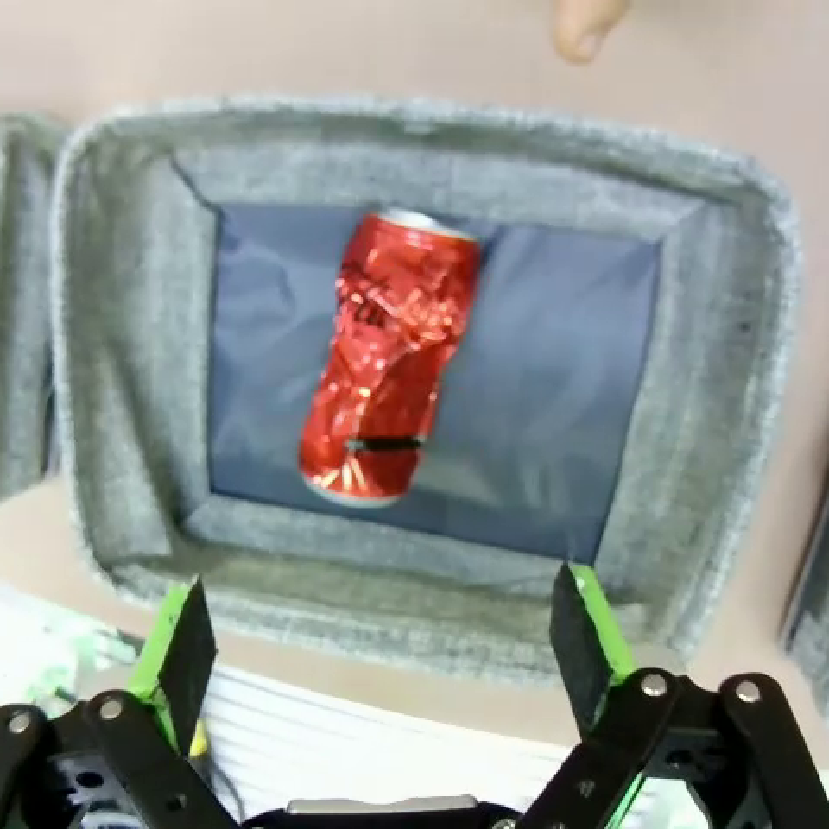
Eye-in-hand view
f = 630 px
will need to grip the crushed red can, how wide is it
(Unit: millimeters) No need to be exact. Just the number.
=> 48
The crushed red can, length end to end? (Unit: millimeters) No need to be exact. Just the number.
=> 121
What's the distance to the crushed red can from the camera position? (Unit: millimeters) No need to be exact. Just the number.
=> 257
